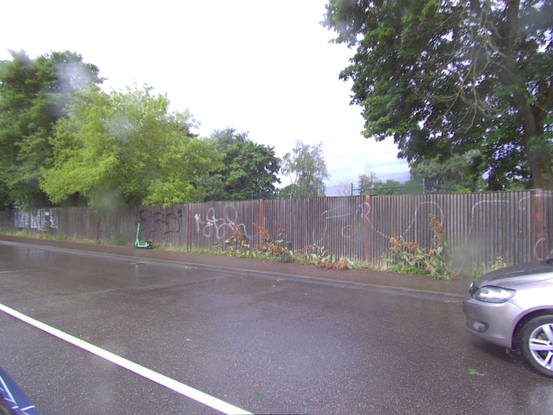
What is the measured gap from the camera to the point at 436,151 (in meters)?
16.2

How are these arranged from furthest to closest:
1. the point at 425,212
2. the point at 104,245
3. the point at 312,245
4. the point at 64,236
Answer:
1. the point at 64,236
2. the point at 104,245
3. the point at 312,245
4. the point at 425,212

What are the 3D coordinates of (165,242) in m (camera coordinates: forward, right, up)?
(15.81, -5.10, -1.56)

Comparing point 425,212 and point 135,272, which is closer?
point 425,212

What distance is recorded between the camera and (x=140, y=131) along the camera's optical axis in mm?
16456

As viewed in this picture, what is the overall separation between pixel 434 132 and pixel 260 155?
52223mm

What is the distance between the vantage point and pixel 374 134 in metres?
15.2

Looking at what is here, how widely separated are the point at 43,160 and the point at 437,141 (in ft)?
73.3

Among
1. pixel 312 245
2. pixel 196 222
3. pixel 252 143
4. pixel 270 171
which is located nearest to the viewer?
pixel 312 245

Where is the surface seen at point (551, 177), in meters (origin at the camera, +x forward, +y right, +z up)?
(14.79, 11.72, 1.26)

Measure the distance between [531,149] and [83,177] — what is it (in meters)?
19.5

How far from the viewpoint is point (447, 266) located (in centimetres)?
873

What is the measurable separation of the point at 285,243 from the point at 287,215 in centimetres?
94

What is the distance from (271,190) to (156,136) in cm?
4951

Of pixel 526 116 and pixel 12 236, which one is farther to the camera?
pixel 12 236

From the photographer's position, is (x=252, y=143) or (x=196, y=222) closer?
(x=196, y=222)

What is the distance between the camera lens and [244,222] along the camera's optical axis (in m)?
13.0

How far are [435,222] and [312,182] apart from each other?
6967 centimetres

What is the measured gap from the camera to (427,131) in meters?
16.0

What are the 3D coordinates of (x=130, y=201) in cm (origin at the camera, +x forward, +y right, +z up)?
(1742, -739, 28)

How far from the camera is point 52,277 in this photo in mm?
9139

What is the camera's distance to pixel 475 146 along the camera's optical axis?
14.7 meters

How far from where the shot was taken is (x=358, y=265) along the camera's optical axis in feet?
33.0
